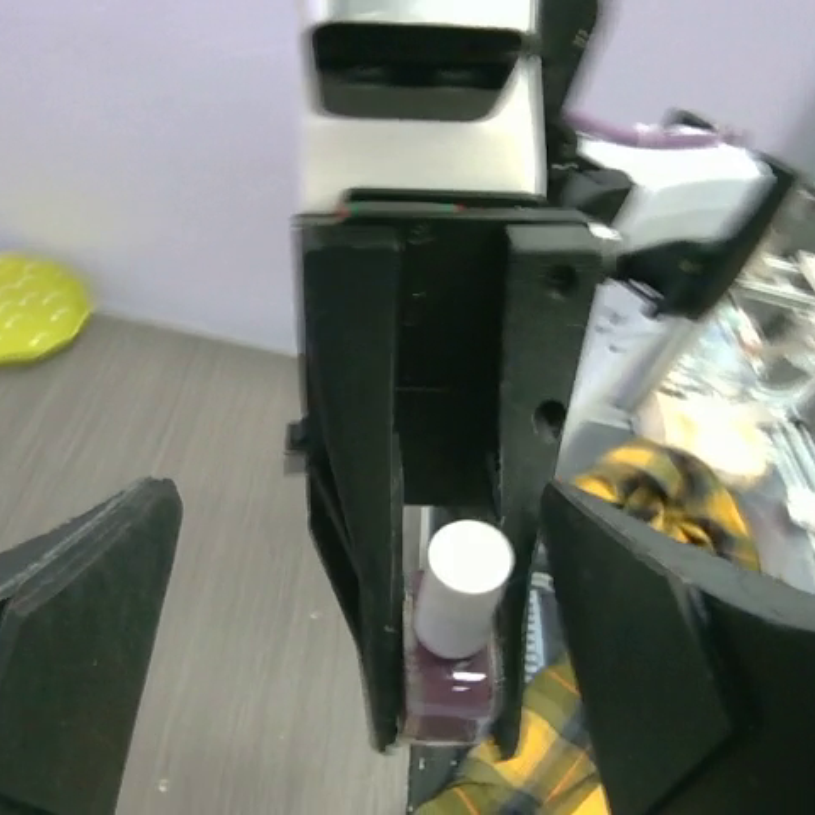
Operator: How wide is the cap at (469, 584), so I know how far to open the claw?
Robot: I'd put it at 1.6 centimeters.
Operator: Let me know the depth of the cap at (469, 584).
Robot: That's 12.6 centimeters.
